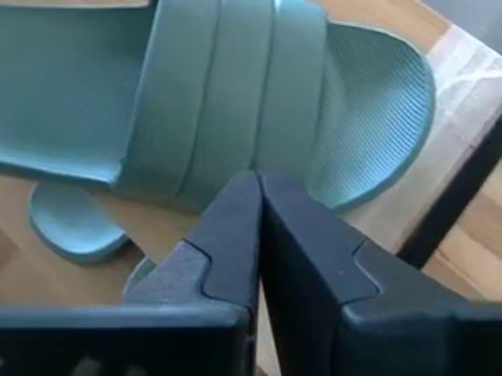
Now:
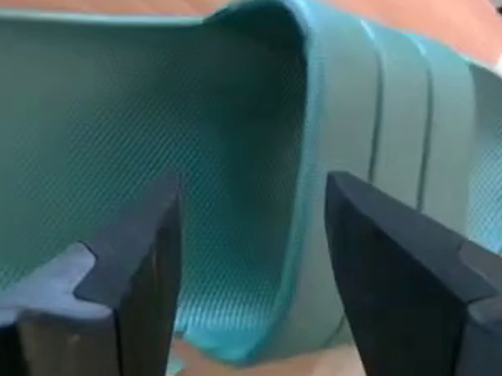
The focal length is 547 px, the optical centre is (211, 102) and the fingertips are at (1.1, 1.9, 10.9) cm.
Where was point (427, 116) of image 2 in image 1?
[270, 41]
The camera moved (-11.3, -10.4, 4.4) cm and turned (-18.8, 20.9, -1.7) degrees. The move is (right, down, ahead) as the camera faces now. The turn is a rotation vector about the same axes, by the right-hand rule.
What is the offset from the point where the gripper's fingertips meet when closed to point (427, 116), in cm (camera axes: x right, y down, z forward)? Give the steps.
Match in image 1: (270, 41)
Lens distortion: small
Without the rotation = (270, 41) rotated by (18.8, -20.9, 1.7) degrees = (66, -163)
Parallax in x = 66 - 427 = -361 px
Pixels from centre = 66 - 211 = -145 px
Depth = (focal length * move right - pixels from centre * move ahead) / parallax = (547 * (-11.3) - (-145) * 4.4) / (-361) = (-6181.1 - (-638)) / (-361) = -5543.1 / (-361) = 15.4 cm
Right of the camera = (x - centre x) * depth / focal length = (427 - 211) * 15.4 / 547 = 6.1 cm
Down from the camera = (y - centre y) * depth / focal length = (116 - 102) * 15.4 / 547 = 0.4 cm
Offset = (right, down, depth) - fingertips = (6.1, 0.4, 15.4) - (1.1, 1.9, 10.9) = (5.0, -1.5, 4.5) cm
Between the fingers? no
